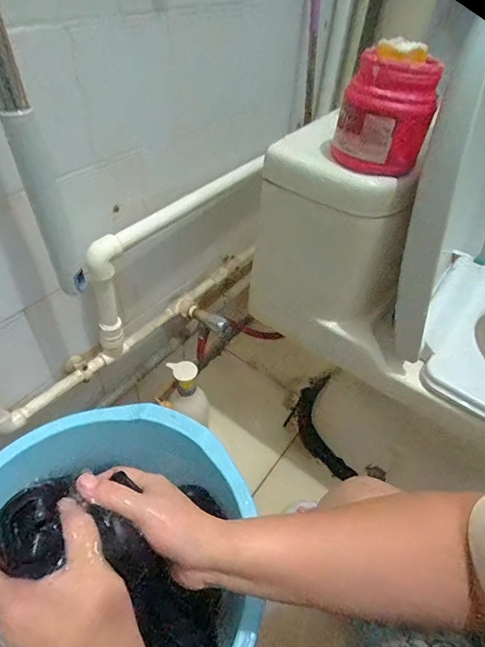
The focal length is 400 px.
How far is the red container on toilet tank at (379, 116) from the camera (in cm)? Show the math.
Opposite edges: (405, 39), (369, 175)
Actual span ≈ 15.5 cm
Span in the image = √((405 - 369)² + (175 - 39)²) = 141 px
Depth = focal length · actual span / span in the image = 400 · 15.5 / 141 = 44.0 cm
